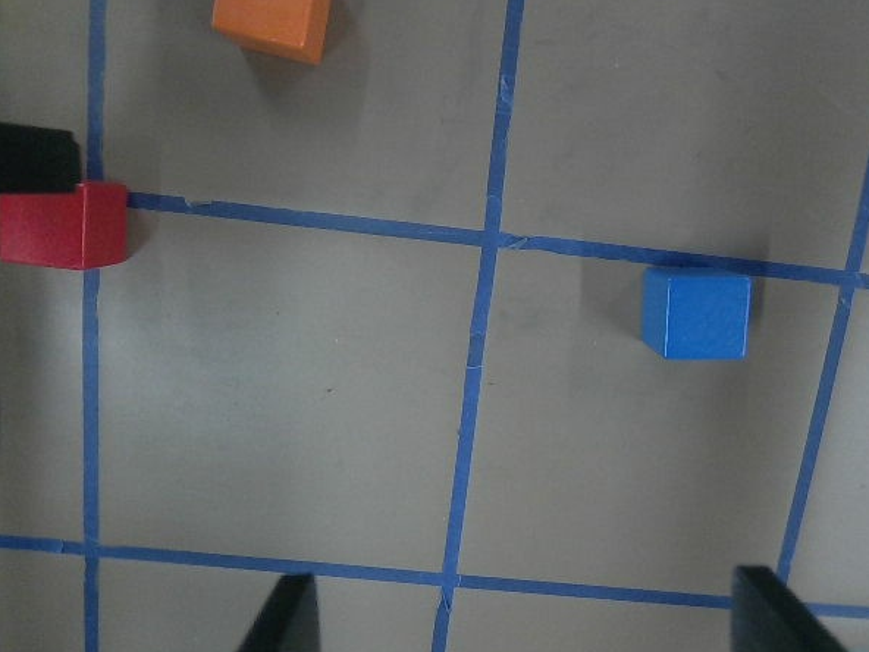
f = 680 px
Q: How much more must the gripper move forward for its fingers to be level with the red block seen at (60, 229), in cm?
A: 22.3 centimetres forward.
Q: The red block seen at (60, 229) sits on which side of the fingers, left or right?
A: Left, no doubt.
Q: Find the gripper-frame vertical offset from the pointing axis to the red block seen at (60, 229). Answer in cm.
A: Move the gripper 9.3 centimetres up.
